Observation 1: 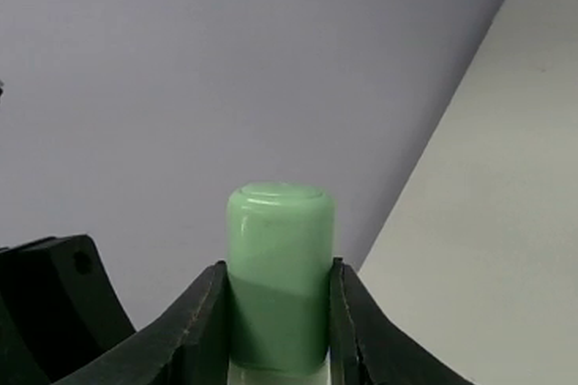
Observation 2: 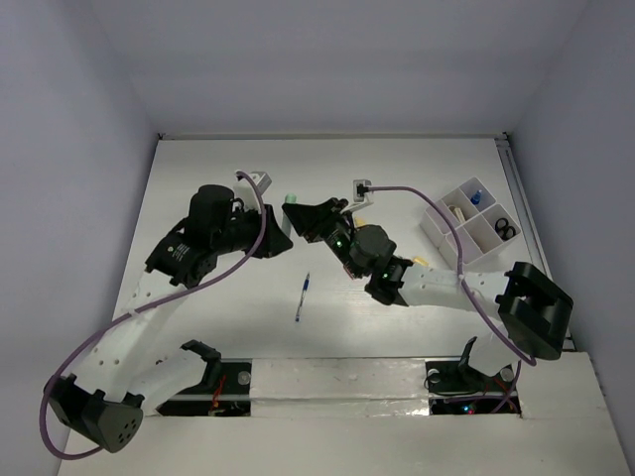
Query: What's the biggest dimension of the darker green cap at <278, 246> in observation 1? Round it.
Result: ~0.04 metres
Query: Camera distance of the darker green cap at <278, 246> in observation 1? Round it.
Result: ~0.13 metres
